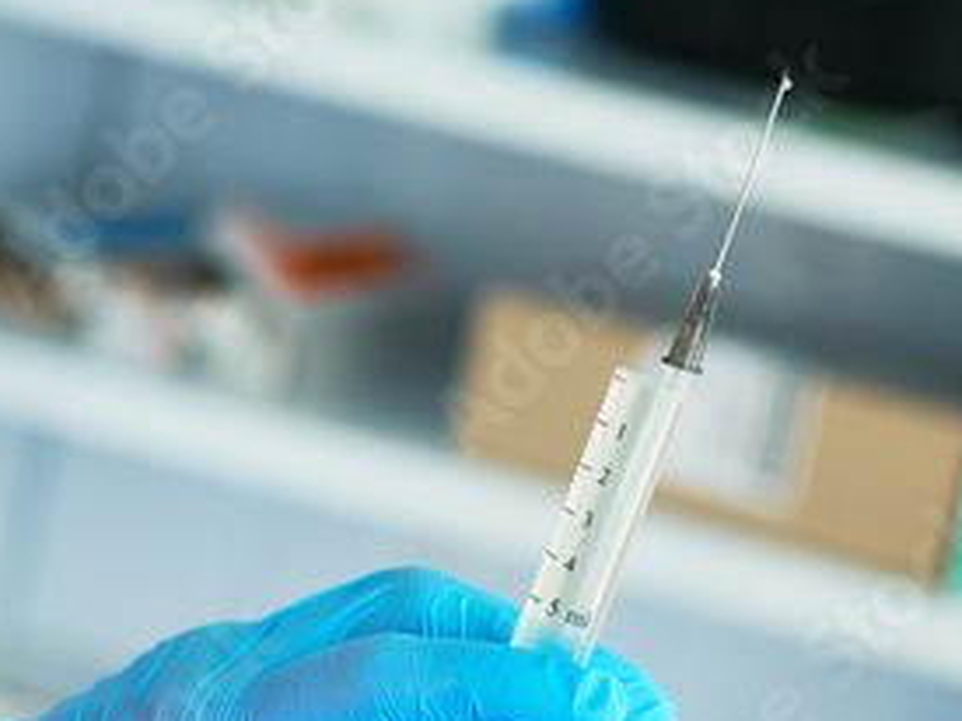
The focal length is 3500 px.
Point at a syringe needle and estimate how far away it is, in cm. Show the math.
Pixel: (750, 173)
Opposite edges: (715, 278), (788, 71)
Size in the image = sqrt((788 - 715)**2 + (278 - 71)**2) = 219 px
Physical size ~ 3.6 cm
Depth = focal length * physical size / size in the image = 3500 * 3.6 / 219 = 57.5 cm
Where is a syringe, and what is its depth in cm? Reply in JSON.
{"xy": [561, 614], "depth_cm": 60.7}
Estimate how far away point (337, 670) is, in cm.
59.7
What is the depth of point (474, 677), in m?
0.584
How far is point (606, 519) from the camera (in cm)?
61.4
